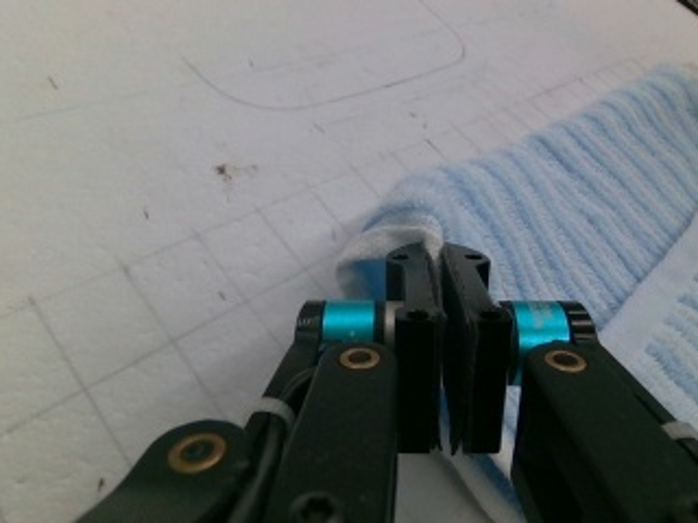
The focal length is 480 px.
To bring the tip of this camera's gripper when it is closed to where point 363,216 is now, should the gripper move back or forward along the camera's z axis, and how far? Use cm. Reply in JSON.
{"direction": "forward", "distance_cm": 4.1}

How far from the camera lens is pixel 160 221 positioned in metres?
0.132

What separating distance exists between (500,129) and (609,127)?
0.067 m

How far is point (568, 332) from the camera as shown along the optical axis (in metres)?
0.079

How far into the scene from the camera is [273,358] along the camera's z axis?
11.8cm

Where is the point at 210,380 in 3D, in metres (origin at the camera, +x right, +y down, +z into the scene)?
(-0.032, 0.027, 0.112)

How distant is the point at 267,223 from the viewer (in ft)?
0.465

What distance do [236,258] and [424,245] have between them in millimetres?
52

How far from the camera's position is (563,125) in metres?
0.220

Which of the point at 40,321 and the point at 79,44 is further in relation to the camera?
the point at 79,44

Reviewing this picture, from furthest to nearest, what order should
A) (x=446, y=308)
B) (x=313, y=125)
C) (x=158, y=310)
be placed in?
(x=313, y=125)
(x=158, y=310)
(x=446, y=308)

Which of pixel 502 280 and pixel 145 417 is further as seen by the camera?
pixel 502 280

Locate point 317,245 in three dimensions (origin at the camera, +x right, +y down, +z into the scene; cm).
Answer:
(-0.9, -0.5, 14.2)

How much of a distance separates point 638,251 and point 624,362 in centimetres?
6.3

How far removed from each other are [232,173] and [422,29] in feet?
0.486

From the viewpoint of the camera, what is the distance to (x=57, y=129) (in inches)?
5.54

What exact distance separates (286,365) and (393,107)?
0.467 feet

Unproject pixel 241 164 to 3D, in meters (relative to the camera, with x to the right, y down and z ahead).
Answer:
(-0.034, -0.031, 0.152)

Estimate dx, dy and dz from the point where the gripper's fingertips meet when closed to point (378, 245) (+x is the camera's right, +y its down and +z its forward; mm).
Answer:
(-11, -12, 6)

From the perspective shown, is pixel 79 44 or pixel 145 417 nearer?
pixel 145 417

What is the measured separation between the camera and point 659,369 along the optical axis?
0.486ft

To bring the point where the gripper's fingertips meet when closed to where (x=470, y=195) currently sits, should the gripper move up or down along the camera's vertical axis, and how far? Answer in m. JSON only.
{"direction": "up", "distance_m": 0.032}

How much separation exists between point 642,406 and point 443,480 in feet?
0.200

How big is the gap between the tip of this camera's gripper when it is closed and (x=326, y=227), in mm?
46

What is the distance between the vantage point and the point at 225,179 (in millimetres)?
147

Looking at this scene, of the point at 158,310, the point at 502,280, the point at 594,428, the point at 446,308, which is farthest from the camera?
the point at 502,280

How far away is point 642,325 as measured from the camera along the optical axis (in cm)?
15.9
